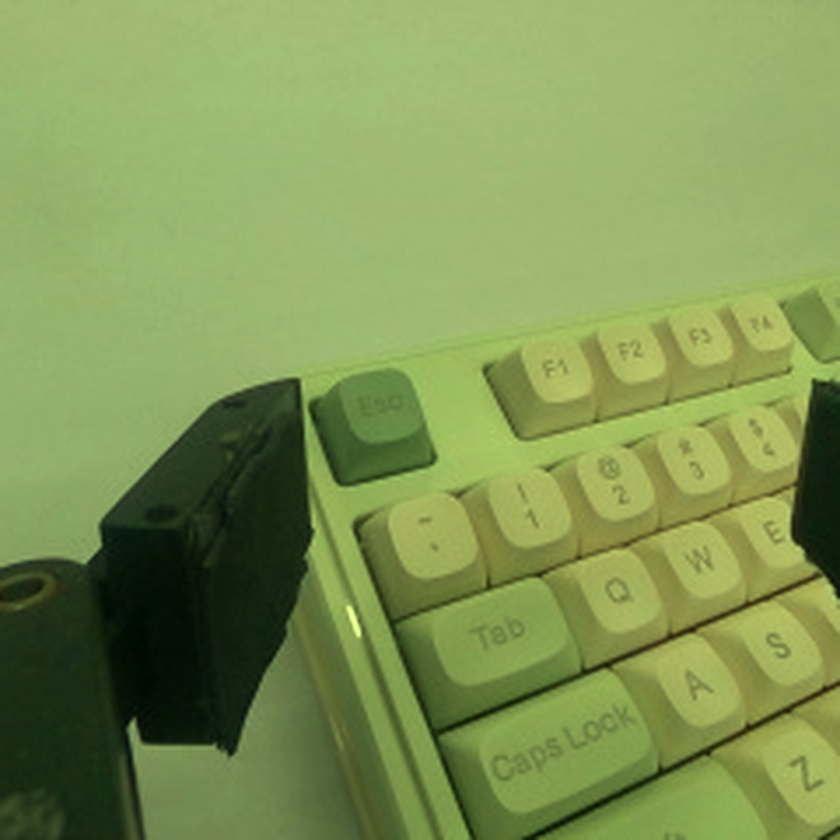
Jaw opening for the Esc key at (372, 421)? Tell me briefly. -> Maybe 0.019 m.
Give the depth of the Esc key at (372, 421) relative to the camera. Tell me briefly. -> Maybe 0.137 m.
